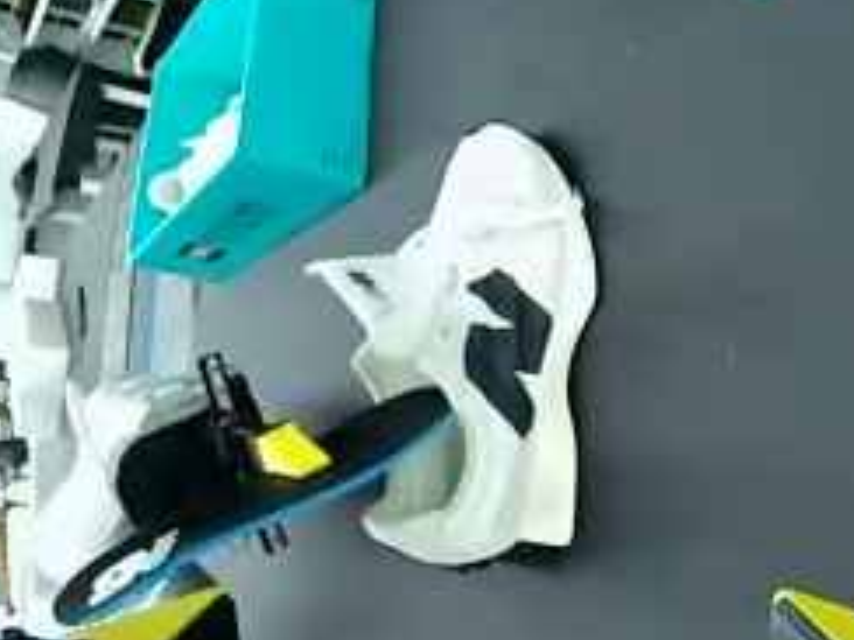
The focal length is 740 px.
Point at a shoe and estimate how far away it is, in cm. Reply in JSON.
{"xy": [477, 313], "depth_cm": 43.3}
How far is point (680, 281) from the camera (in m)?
0.417
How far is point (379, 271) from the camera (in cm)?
41.0
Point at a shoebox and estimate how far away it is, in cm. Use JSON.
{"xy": [274, 36], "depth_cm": 63.7}
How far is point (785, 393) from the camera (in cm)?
36.0
